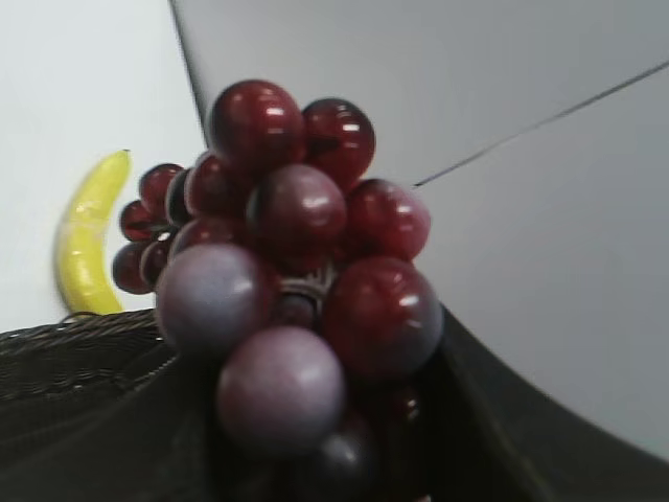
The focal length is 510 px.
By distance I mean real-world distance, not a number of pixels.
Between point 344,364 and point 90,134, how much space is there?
527 mm

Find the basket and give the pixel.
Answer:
(73, 388)

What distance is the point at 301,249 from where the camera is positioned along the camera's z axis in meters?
0.094

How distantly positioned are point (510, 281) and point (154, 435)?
494 mm

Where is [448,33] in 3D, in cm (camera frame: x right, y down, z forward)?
(11.7, -20.6, 53.8)

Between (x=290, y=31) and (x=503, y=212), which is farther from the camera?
(x=290, y=31)

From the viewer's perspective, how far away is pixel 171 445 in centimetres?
6.7

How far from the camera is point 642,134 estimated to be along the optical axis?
0.439m

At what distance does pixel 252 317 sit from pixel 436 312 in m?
0.032

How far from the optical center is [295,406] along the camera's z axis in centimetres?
7.6

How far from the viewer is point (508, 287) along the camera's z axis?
52.2 cm

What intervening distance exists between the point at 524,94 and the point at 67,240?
1.448ft

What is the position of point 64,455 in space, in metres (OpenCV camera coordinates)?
(-0.034, 0.028, 0.064)

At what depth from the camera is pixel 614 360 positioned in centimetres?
46.8

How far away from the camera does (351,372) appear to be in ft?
0.287

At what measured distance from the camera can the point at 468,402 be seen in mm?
76

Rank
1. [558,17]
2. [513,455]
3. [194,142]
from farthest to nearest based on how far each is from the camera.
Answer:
1. [194,142]
2. [558,17]
3. [513,455]

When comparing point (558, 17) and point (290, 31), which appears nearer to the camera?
point (558, 17)
